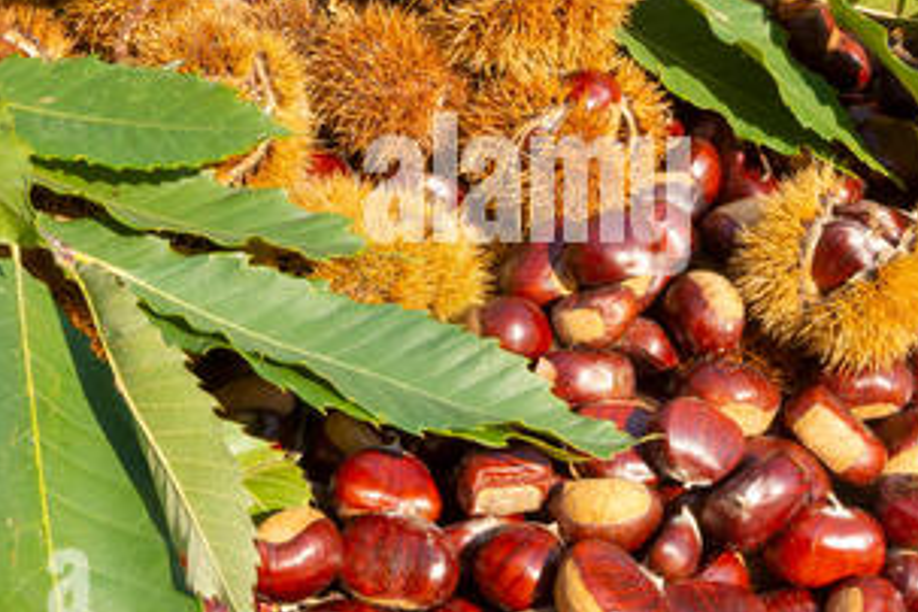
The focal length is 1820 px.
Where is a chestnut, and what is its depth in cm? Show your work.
Location: (398, 562)
Opposite edges: (343, 543), (455, 583)
Size in the image = √((455 - 343)² + (583 - 543)²) = 119 px
Physical size ≈ 3.0 cm
Depth = focal length · physical size / size in the image = 1820 · 3.0 / 119 = 45.9 cm
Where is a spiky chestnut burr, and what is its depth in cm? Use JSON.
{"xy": [846, 274], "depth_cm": 50.6}
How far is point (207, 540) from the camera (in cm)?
40.3
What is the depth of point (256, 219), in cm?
47.0
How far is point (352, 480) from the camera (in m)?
0.468
